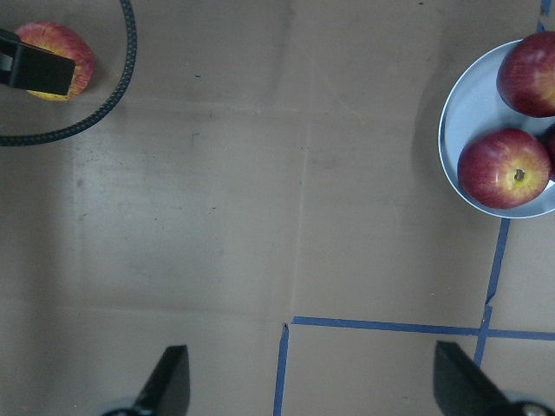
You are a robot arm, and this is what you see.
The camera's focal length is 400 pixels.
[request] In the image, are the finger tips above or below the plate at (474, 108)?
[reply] below
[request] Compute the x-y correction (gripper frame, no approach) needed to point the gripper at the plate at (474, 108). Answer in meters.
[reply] right: 0.193 m, up: 0.138 m
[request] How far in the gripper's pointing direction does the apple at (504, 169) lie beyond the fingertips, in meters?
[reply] 0.216 m
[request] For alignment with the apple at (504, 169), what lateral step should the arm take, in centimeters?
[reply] right: 19.4 cm
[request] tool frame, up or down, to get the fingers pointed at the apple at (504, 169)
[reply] up
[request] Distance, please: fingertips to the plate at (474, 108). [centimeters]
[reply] 36.3 cm
